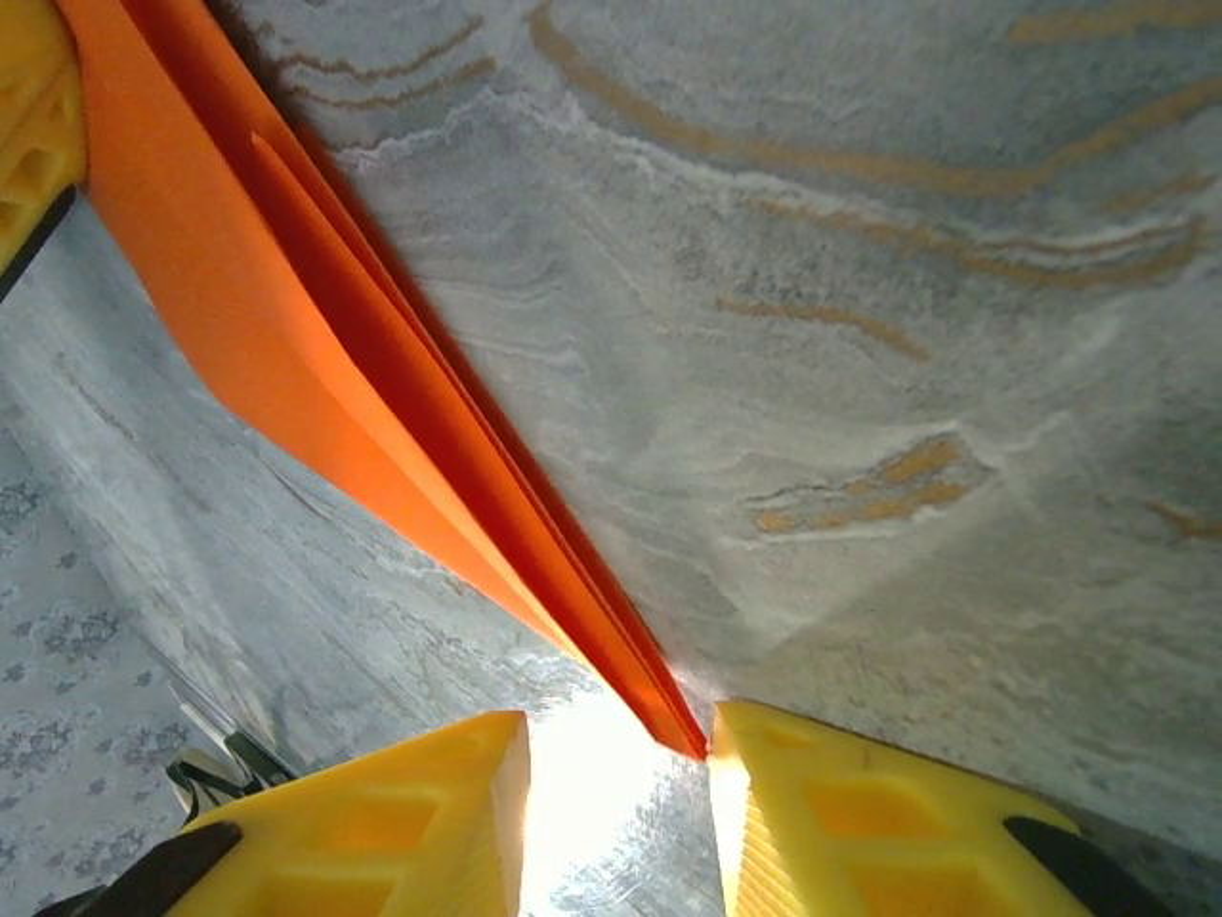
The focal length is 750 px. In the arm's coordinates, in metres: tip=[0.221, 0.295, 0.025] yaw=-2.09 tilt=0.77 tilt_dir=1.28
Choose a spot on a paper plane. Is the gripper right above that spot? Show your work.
Paper plane: pixel (287, 325)
Going straight down, the gripper lands at: (665, 700)
Gap right in the picture: about -0.078 m
Gap up in the picture: about 0.032 m
Picture right, in the arm's axes = (cos(yaw), sin(yaw)) = (cos(-2.09), sin(-2.09)) = (-0.496, -0.868)
Picture up, in the arm's axes = (-sin(yaw), cos(yaw)) = (0.868, -0.496)
Move = gap right * picture right + gap up * picture up = -0.078 * (-0.496, -0.868) + 0.032 * (0.868, -0.496) = (0.066, 0.052) m
Goal = tip + move = (0.221, 0.295) + (0.066, 0.052) = (0.287, 0.347) m
Length of the move = sqrt(0.066^2 + 0.052^2) = 0.084 m
Lined up (within 0.02 m)? 0.084 >= 0.02, so no
